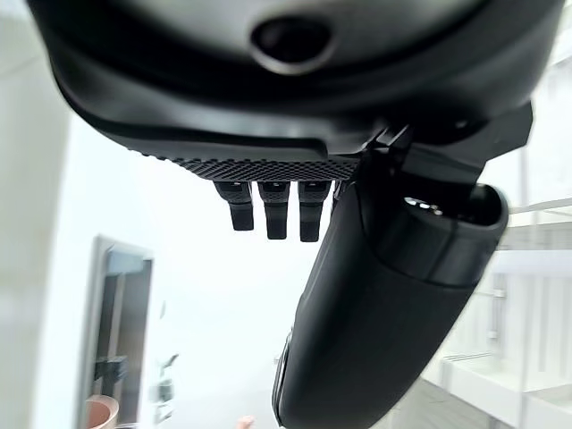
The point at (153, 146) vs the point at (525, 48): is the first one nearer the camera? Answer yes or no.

No.

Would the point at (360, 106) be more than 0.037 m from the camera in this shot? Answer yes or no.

Yes.

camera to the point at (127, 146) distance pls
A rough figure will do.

About 0.07 m.

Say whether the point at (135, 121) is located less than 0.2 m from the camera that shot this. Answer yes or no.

Yes.

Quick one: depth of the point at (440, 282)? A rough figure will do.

About 0.06 m.

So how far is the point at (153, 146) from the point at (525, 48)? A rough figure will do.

About 0.08 m.

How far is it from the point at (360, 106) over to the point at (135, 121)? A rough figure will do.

About 0.05 m.

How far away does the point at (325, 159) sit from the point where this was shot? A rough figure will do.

About 0.07 m.

